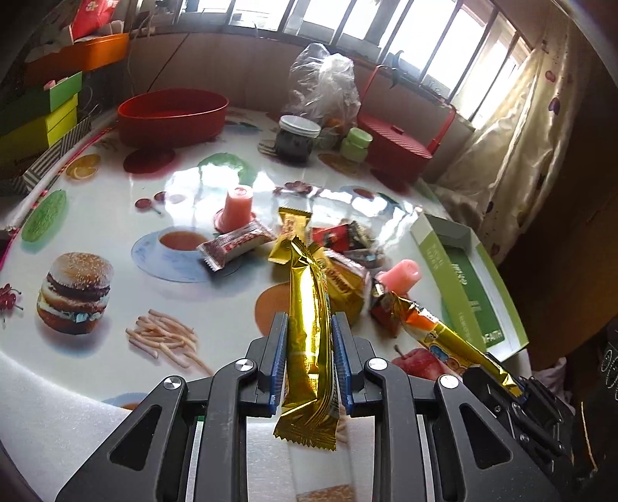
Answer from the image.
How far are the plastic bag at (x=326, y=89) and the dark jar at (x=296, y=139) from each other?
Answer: They're about 0.145 m apart.
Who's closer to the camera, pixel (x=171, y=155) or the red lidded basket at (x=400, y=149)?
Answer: Pixel (x=171, y=155) is nearer.
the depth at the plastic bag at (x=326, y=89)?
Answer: 0.372 m.
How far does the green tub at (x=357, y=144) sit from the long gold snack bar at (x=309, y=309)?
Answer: It comes to 0.397 m.
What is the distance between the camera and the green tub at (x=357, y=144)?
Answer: About 0.412 m.
